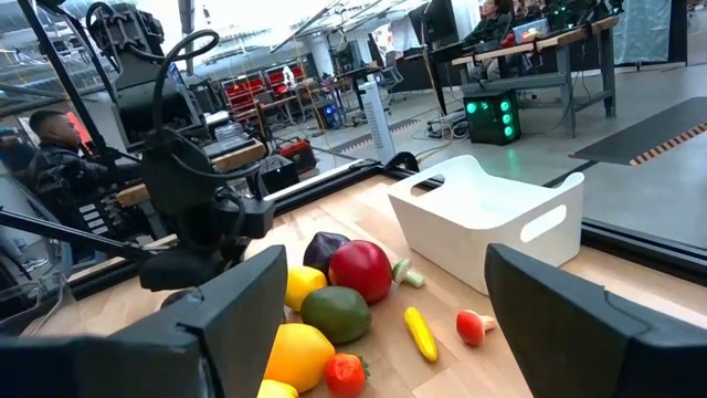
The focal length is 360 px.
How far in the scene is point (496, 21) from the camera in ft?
11.305

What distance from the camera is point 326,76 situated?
504.8cm

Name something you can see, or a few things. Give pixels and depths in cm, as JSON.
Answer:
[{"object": "red apple", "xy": [359, 269], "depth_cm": 37.5}]

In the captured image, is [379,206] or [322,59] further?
[322,59]

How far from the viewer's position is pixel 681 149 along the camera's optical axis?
238.8cm

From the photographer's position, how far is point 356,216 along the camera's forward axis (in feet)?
2.142

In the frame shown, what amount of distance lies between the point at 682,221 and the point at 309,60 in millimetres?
4353

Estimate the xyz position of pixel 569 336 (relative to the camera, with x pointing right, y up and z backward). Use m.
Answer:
(0.044, -0.027, -0.072)

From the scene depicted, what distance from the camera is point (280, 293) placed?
3.85 inches

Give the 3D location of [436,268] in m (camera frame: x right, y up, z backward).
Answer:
(0.097, -0.078, -0.415)

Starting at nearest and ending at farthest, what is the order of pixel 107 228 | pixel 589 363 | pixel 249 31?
pixel 589 363
pixel 107 228
pixel 249 31

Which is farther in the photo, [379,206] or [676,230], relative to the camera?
[676,230]

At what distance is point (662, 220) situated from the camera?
5.855ft

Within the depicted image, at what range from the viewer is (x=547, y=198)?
1.055 feet

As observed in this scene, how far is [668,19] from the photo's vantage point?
362.3 cm

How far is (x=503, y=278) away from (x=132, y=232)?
8.092 feet

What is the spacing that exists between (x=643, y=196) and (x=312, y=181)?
6.829 feet

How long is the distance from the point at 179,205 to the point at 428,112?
16.412 ft
